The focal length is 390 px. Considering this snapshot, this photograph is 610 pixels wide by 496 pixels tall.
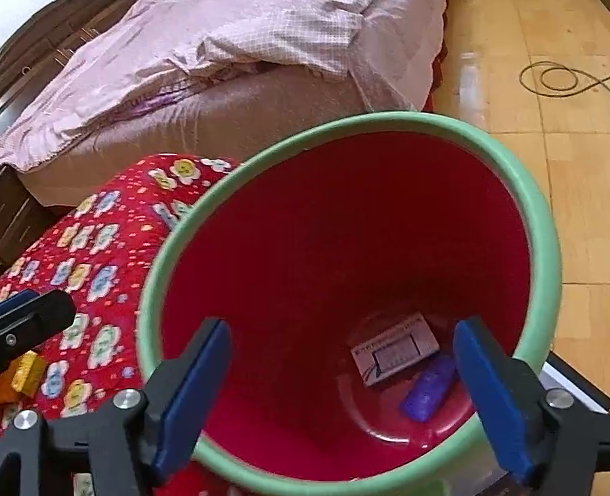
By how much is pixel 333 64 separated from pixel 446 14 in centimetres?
143.3

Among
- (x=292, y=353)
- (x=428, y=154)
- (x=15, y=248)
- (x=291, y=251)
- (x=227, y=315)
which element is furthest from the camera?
(x=15, y=248)

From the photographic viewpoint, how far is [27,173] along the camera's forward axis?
149.1 cm

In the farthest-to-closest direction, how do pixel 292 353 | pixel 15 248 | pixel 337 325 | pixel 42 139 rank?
pixel 15 248 > pixel 42 139 > pixel 337 325 > pixel 292 353

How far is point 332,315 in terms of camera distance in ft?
1.314

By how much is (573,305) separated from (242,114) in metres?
0.794

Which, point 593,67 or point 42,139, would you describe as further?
point 42,139

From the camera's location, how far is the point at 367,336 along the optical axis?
0.415 meters

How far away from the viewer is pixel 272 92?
72.1 cm

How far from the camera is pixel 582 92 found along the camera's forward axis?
93.8cm

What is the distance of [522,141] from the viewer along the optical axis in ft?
3.077

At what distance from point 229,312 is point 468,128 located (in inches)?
8.69

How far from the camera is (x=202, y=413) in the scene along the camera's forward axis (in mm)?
91

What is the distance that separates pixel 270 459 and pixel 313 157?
0.212 metres

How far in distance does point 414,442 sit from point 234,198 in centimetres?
28.0

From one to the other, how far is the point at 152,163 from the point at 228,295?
23.6 cm

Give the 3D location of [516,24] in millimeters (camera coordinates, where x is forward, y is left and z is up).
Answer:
(1331, -939, 1004)

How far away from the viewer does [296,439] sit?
29.3cm

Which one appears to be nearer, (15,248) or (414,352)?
(414,352)

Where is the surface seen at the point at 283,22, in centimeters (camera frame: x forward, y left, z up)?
(64.9, 4.9, 42.9)

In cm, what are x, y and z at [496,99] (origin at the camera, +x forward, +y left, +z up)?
(108.5, -62.2, 48.2)

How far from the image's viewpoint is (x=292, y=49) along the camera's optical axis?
25.32 inches

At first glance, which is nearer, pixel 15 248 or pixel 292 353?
pixel 292 353
